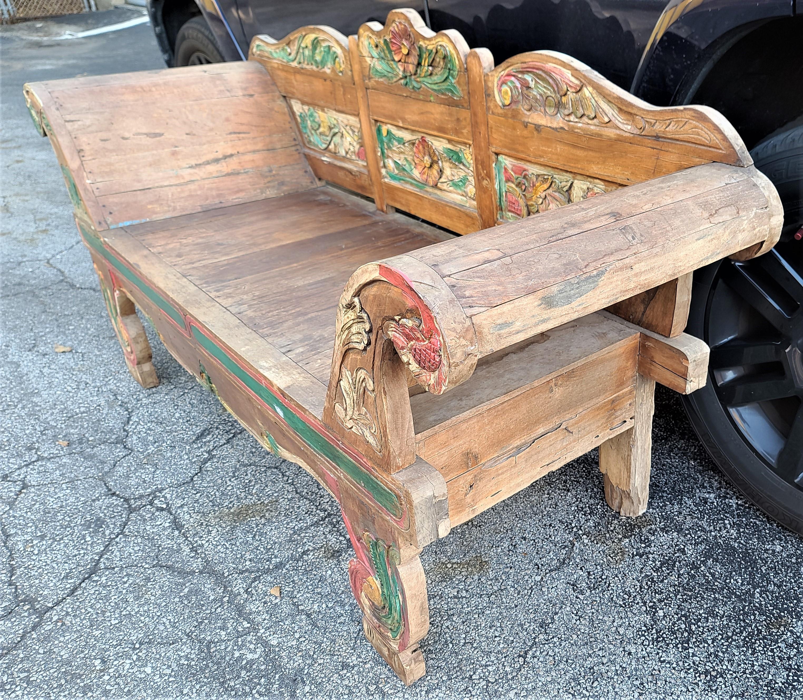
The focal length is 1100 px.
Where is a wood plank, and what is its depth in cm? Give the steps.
Pixel: (578, 217)
Edges: (426, 262), (749, 171)
Apparent size = √((749 − 426)² + (262 − 171)²) = 336 px
Real size ≈ 59.9 cm
Distance = focal length × real size / apparent size = 1100 × 59.9 / 336 = 196.1 cm
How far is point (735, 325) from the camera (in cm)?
260.7
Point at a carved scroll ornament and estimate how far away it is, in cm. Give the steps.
Pixel: (587, 104)
Edges: (497, 79), (722, 144)
Apparent size = √((722 − 497)² + (144 − 79)²) = 234 px
Real size ≈ 51.0 cm
Distance = focal length × real size / apparent size = 1100 × 51.0 / 234 = 239.7 cm
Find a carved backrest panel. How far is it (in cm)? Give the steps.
Pixel: (585, 136)
Edges: (489, 128), (744, 148)
Apparent size = √((744 − 489)² + (148 − 128)²) = 256 px
Real size ≈ 56.2 cm
Distance = focal length × real size / apparent size = 1100 × 56.2 / 256 = 241.5 cm
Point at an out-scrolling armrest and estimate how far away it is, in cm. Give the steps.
Pixel: (526, 289)
Edges: (330, 379), (770, 183)
Apparent size = √((770 − 330)² + (379 − 183)²) = 482 px
Real size ≈ 83.9 cm
Distance = focal length × real size / apparent size = 1100 × 83.9 / 482 = 191.5 cm
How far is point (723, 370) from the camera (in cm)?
262.1
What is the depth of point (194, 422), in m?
3.289
